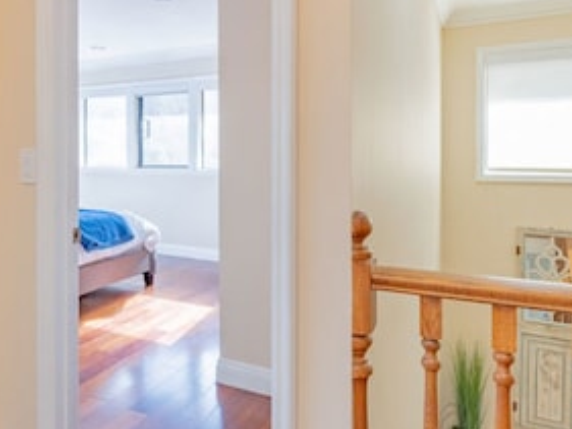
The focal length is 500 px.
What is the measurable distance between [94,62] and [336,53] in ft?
18.8

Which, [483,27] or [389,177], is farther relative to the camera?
[483,27]

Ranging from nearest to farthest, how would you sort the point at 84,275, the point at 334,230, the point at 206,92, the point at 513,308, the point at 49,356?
the point at 513,308
the point at 334,230
the point at 49,356
the point at 84,275
the point at 206,92

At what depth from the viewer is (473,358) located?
4018 millimetres

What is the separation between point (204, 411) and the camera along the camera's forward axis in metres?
2.42

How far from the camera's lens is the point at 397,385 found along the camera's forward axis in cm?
190

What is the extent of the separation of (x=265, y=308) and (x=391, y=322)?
3.21ft

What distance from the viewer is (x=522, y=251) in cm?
428

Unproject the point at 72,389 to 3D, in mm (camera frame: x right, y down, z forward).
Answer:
(-768, 617, 1728)

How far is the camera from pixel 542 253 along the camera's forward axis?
4.24 meters

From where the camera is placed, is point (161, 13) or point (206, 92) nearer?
point (161, 13)

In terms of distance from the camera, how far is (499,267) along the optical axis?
172 inches

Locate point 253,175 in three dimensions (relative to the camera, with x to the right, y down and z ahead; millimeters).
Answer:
(-193, -210, 2637)

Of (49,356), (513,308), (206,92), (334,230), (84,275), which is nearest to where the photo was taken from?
(513,308)

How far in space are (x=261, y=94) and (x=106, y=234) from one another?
7.71 feet

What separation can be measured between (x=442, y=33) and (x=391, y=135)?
9.80 ft

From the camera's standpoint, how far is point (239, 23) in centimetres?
257

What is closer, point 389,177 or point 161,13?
point 389,177

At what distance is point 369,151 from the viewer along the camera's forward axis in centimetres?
144

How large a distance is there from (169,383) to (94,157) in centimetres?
478

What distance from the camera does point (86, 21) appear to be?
4414 mm

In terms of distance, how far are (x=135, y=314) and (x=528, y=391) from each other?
124 inches

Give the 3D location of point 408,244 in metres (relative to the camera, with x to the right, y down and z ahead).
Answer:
(0.50, 0.12, 2.30)
